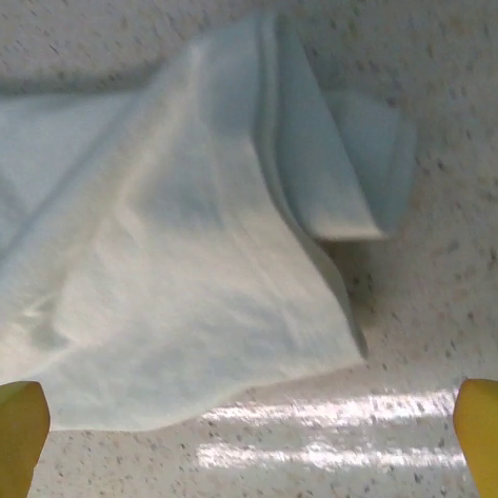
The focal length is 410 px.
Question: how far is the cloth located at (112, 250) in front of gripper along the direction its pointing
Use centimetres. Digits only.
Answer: 8.8

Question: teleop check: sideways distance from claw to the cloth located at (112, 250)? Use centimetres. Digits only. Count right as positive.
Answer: -5.8

